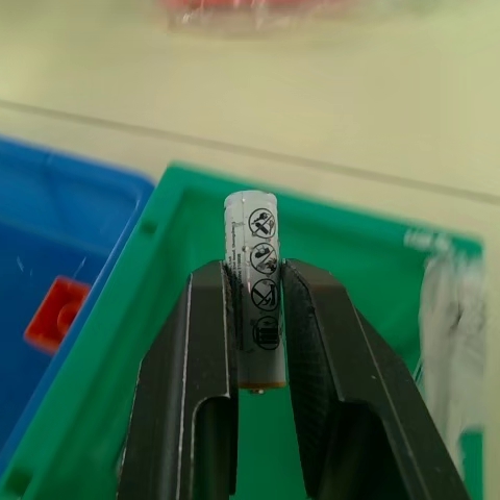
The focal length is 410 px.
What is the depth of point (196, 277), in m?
0.084
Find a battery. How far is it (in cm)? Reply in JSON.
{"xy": [252, 221], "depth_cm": 9.8}
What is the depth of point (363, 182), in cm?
26.4
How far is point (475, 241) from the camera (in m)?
0.144
